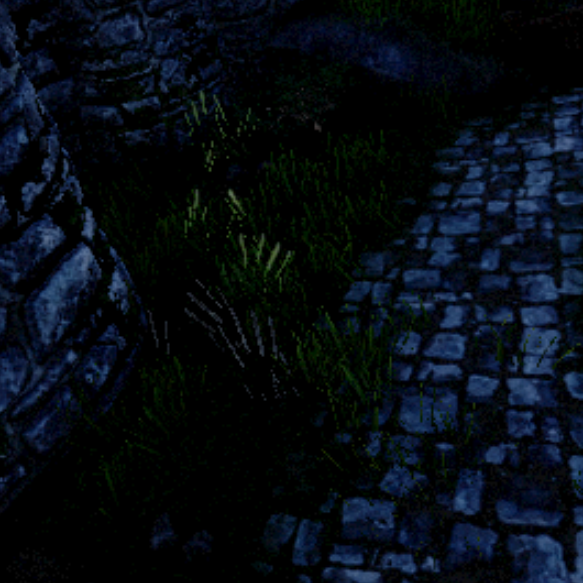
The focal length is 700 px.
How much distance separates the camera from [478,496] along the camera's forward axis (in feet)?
15.7

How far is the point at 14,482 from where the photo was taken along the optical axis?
17.1 ft

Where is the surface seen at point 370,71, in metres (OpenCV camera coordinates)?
(1.13, -3.41, 10.98)

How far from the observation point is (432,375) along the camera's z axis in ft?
19.0

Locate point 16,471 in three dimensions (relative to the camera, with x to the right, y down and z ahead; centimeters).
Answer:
(-212, 137, 519)

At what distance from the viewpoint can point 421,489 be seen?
15.6 feet

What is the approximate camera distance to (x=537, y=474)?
4.90 meters

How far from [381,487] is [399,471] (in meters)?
0.18

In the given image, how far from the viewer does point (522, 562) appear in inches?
173

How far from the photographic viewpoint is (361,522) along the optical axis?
4.70 m

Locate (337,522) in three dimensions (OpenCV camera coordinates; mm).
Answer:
(246, 1460, 4716)

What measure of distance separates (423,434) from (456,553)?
3.20 feet

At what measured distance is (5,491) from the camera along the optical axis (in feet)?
16.9

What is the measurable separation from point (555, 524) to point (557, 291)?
2.42 meters

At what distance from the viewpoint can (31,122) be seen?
556 centimetres
